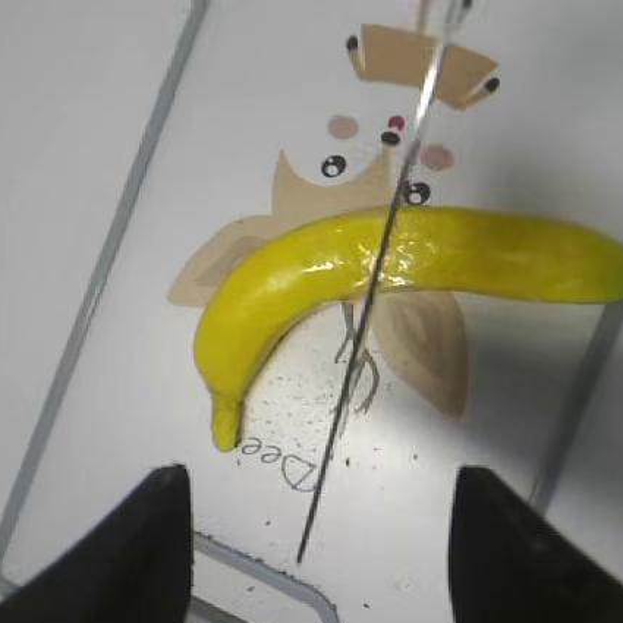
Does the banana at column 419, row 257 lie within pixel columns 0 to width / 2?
no
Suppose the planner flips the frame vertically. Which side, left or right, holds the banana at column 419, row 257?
right
